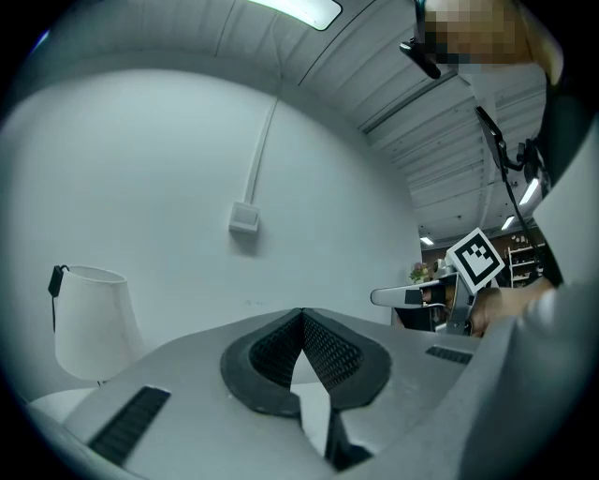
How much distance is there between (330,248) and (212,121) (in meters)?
0.78

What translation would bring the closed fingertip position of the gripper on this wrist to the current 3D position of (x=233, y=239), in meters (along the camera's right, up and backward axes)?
(-0.224, 0.054, -0.319)

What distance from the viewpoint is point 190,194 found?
0.38 metres

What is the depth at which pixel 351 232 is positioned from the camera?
29.10 inches

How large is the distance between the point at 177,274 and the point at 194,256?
0.237 ft

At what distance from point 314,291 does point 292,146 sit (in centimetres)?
69.0

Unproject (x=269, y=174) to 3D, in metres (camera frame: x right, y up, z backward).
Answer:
(-0.129, 0.265, -0.538)

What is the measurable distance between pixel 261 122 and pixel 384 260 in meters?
1.10

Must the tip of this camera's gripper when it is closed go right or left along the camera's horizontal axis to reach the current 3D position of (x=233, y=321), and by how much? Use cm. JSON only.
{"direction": "left", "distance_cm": 21.5}

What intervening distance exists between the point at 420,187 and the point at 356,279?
2.37 meters

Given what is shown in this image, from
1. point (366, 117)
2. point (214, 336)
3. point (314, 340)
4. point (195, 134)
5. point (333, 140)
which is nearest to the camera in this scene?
point (214, 336)

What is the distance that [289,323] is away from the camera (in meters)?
0.09

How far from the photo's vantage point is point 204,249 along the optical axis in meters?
0.38

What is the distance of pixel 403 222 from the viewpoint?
1.25 meters

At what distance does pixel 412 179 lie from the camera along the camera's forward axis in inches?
70.04

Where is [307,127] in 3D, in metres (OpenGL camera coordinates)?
(0.042, 0.687, -0.735)

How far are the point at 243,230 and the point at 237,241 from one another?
4.4 centimetres

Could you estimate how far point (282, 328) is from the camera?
0.08 m

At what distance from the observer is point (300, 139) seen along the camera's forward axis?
0.68m

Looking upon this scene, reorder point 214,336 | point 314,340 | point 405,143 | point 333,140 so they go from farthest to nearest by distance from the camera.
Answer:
point 405,143
point 333,140
point 314,340
point 214,336

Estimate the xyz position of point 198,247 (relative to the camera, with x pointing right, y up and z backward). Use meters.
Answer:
(-0.305, -0.025, -0.370)

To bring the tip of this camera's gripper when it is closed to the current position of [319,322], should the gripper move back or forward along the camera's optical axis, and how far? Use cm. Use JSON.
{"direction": "back", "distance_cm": 2.3}

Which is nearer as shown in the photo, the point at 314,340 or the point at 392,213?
the point at 314,340

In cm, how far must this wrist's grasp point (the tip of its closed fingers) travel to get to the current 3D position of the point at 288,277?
40.6

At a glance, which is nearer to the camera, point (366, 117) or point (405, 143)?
point (366, 117)

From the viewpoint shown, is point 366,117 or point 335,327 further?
point 366,117

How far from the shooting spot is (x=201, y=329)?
1.064 ft
